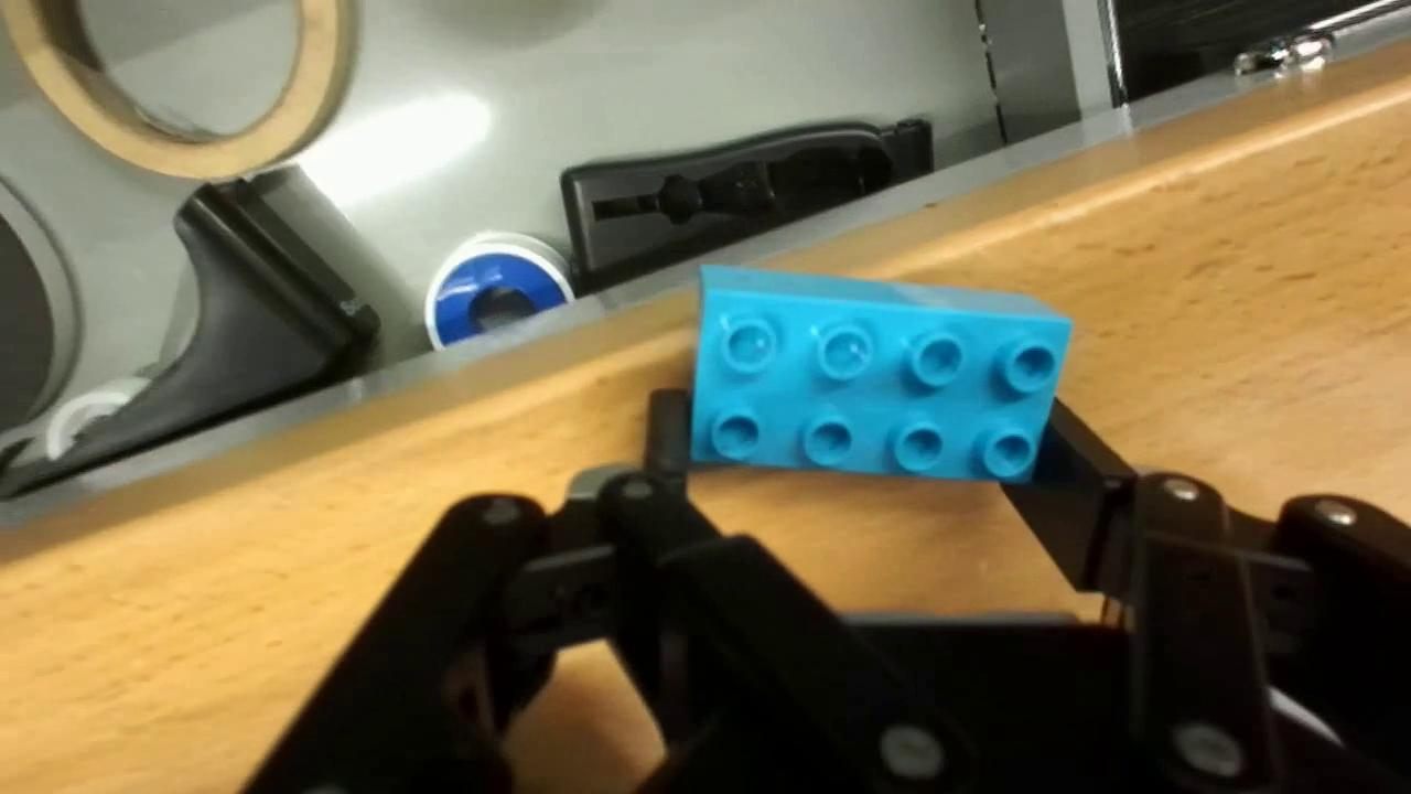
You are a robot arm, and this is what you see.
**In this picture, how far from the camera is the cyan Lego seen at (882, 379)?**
Its depth is about 141 millimetres.

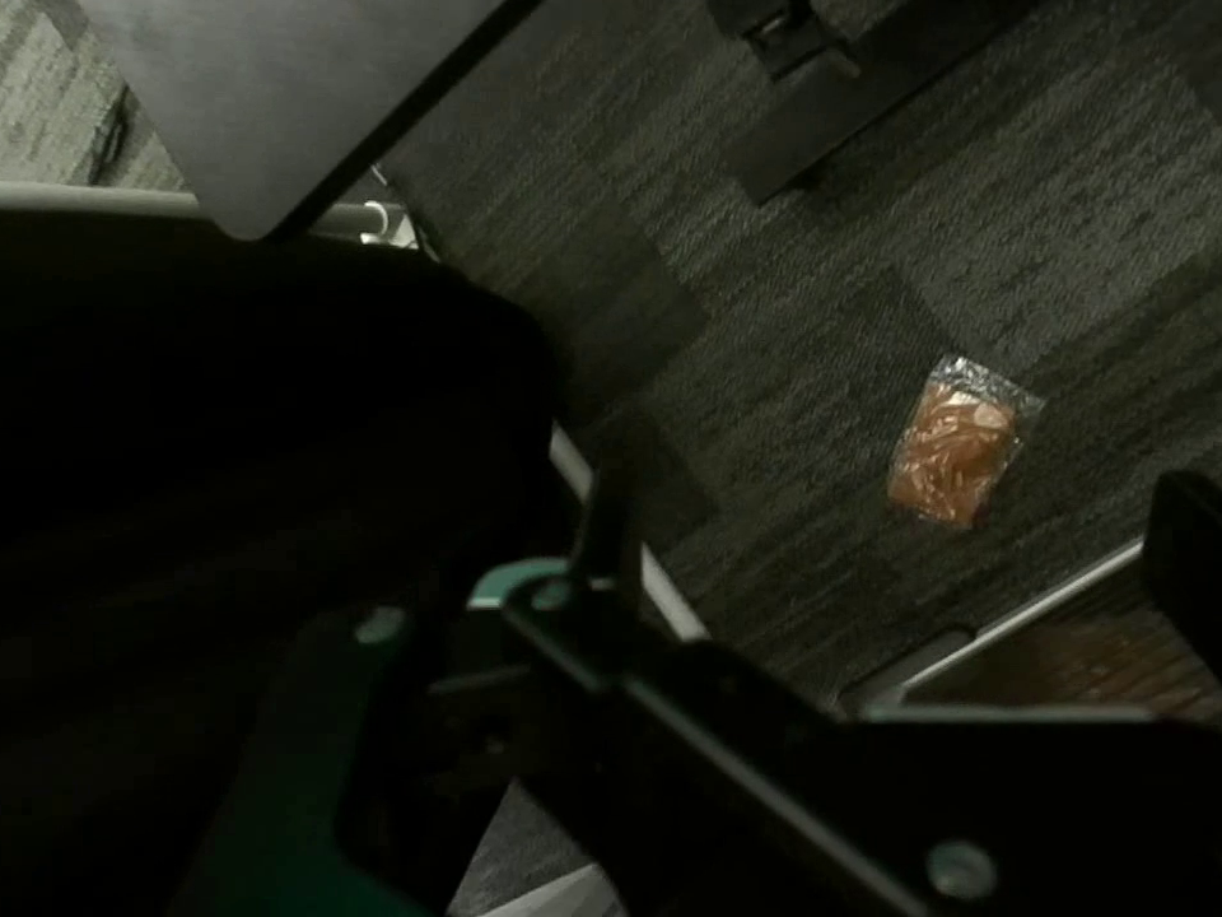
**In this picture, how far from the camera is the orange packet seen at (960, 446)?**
Its depth is about 1085 millimetres.

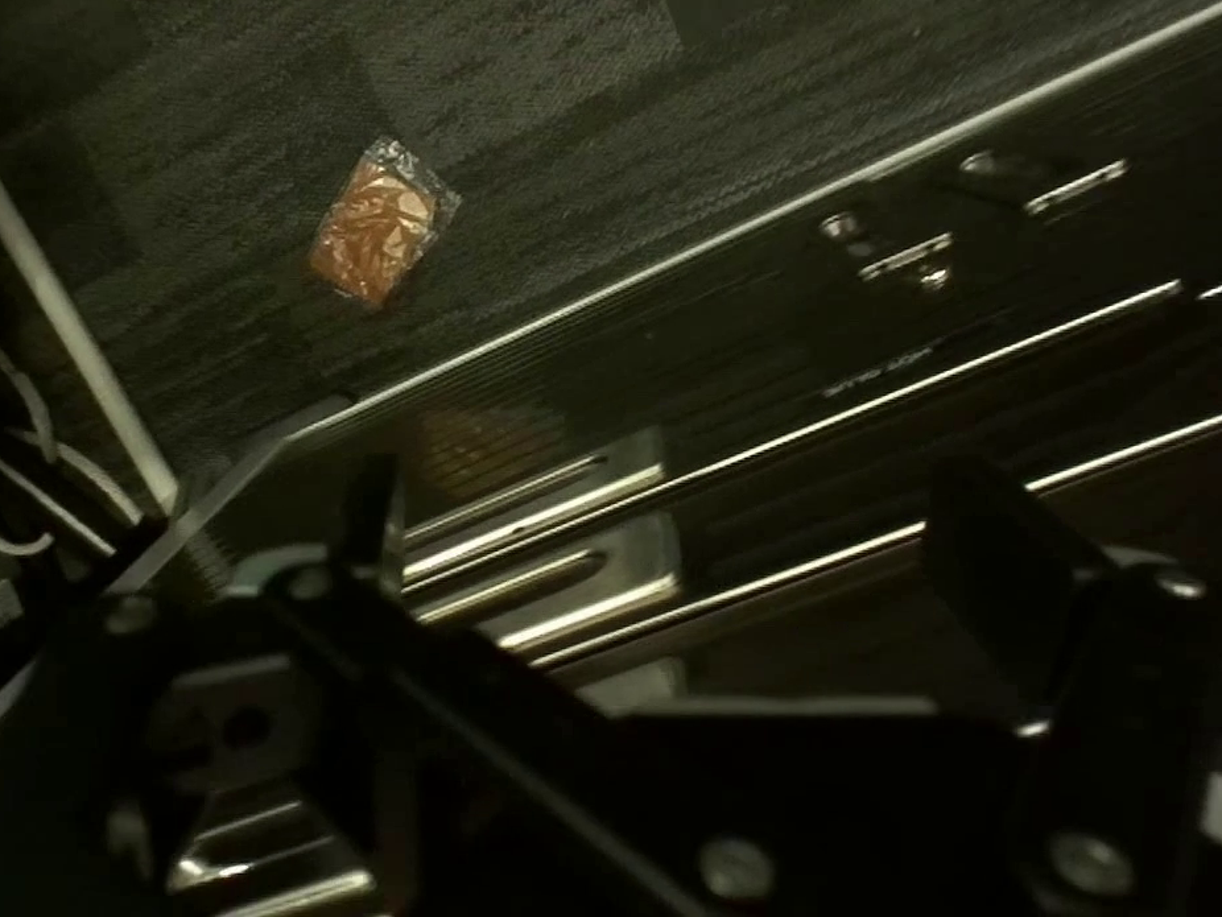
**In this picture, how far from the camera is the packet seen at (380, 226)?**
Its depth is about 1181 millimetres.

